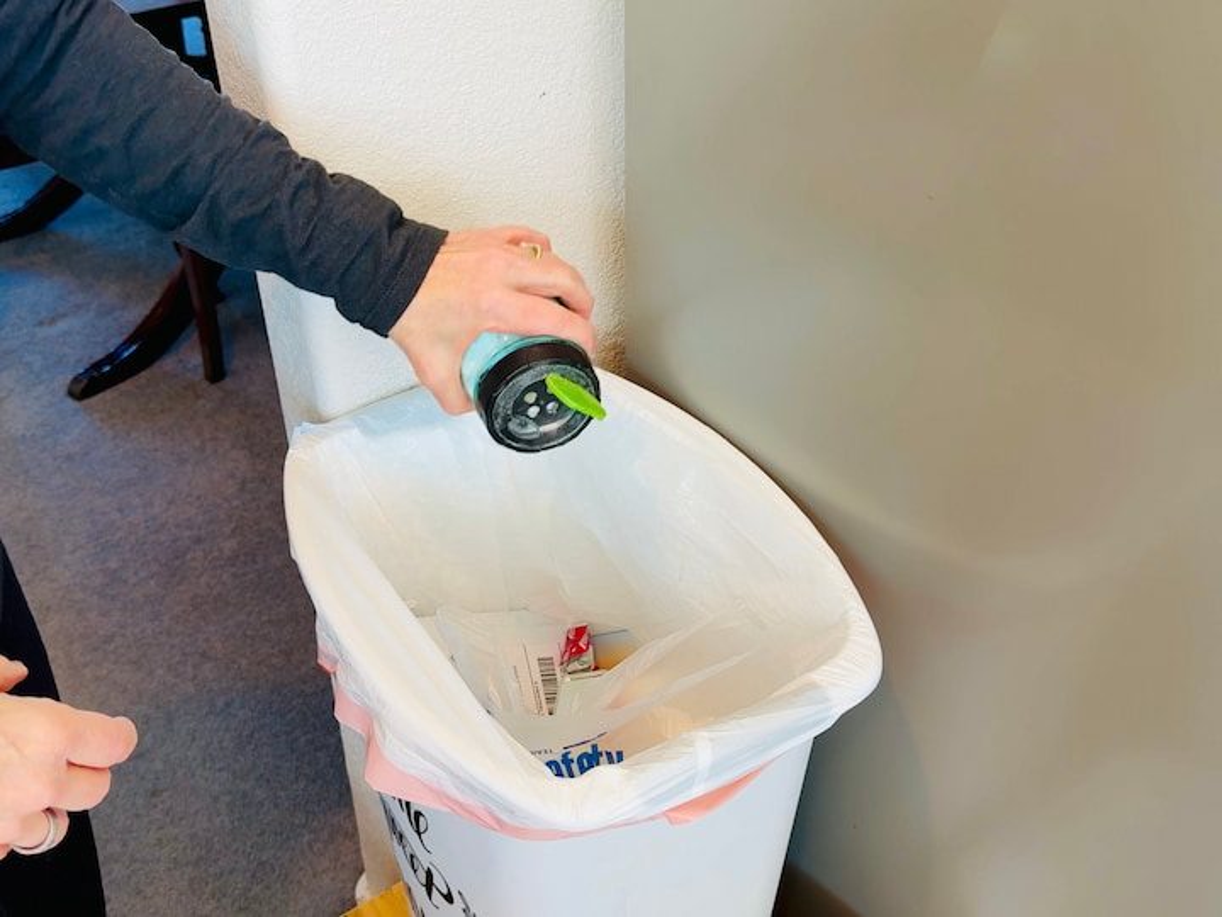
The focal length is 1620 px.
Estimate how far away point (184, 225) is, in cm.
89.9
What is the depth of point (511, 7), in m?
0.989
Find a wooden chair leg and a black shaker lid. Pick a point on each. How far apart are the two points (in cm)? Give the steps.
Wooden chair leg: at (163, 330), depth ≈ 217.4 cm
Black shaker lid: at (532, 396), depth ≈ 90.3 cm
Difference across the image ≈ 57.2 cm
Depth difference = 217.4 - 90.3 = 127.1 cm
Distance = √(difference across the image² + depth difference²) = √(57.2² + 127.1²) = 139.4 cm
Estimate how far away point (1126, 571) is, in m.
0.796
